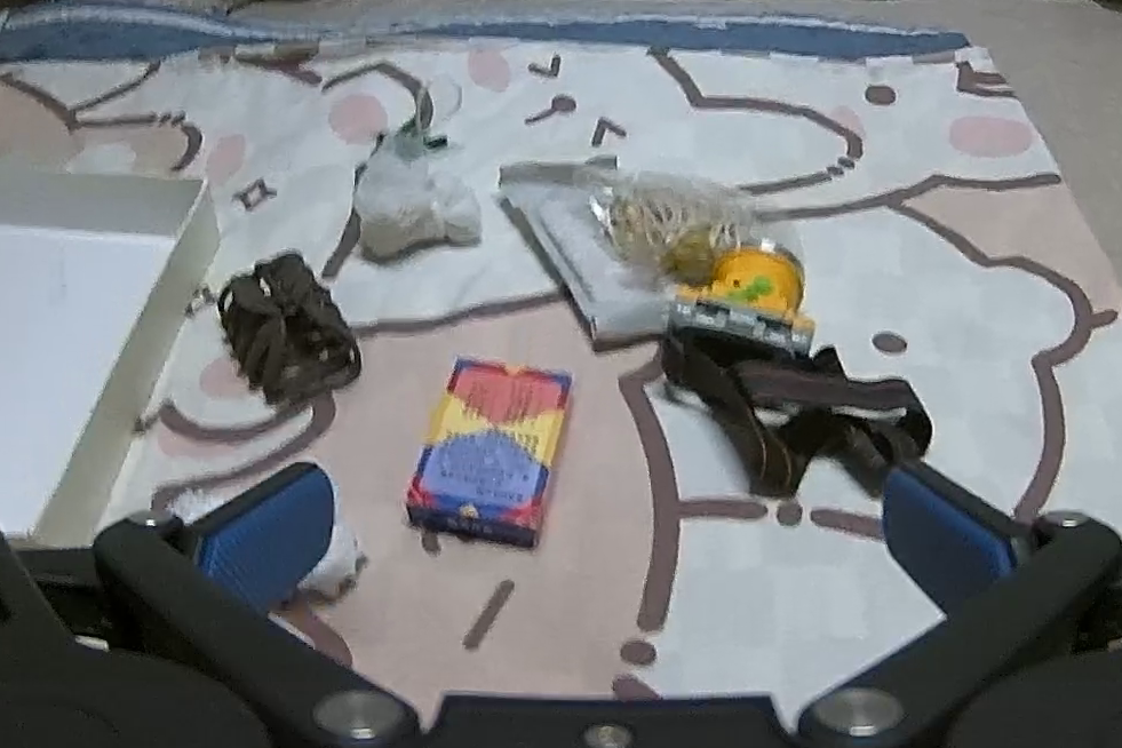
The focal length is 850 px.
How wide does the hand have to open to take the colourful box? (in cm) A rough figure will do. Use a full sentence.
Side to side, the width of the colourful box is about 6cm.
Which is further into the scene, the bear-print sheet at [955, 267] or the colourful box? Use a full sentence.
Out of the bear-print sheet and the colourful box, the one further from the camera is the bear-print sheet.
